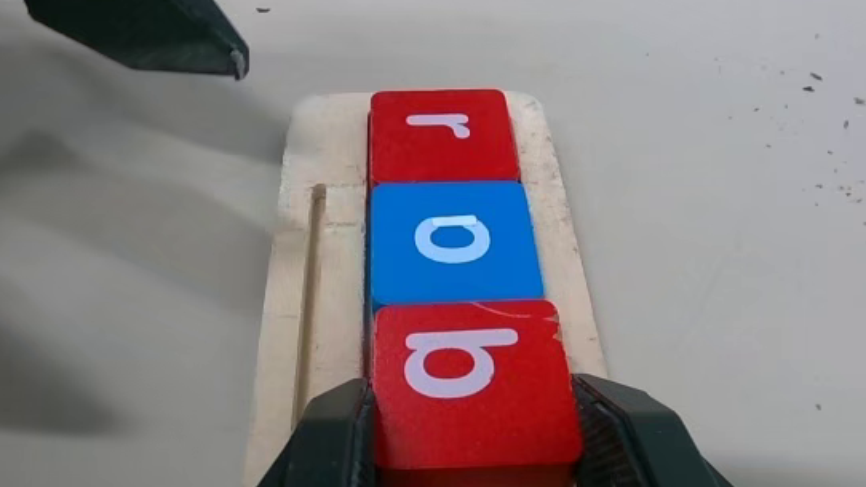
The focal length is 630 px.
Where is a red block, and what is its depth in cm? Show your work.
Location: (476, 409)
Edge pixels: (377, 403), (573, 394)
Span in the image = √((573 - 377)² + (403 - 394)²) = 196 px
True span ≈ 2.9 cm
Distance = focal length · true span / span in the image = 630 · 2.9 / 196 = 9.3 cm
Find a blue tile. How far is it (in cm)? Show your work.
Location: (470, 229)
Edge pixels: (371, 247), (533, 236)
Span in the image = √((533 - 371)² + (247 - 236)²) = 162 px
True span ≈ 3.1 cm
Distance = focal length · true span / span in the image = 630 · 3.1 / 162 = 12.1 cm
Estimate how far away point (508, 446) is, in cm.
8.7
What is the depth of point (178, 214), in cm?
13.8
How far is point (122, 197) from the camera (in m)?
0.141
